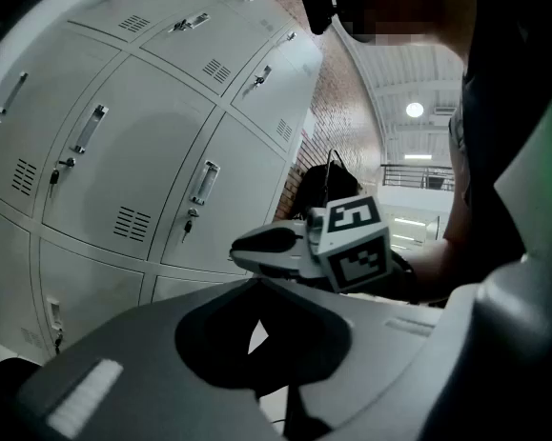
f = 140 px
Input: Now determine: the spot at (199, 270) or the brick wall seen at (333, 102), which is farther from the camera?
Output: The brick wall seen at (333, 102)
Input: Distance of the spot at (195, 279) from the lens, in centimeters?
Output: 32.4 cm
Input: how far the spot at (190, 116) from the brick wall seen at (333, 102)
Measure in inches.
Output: 90.4 in
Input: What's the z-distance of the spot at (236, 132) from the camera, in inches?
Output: 13.4 in
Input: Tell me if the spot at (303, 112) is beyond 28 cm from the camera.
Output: Yes
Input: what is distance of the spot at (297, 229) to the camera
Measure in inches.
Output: 8.1 in
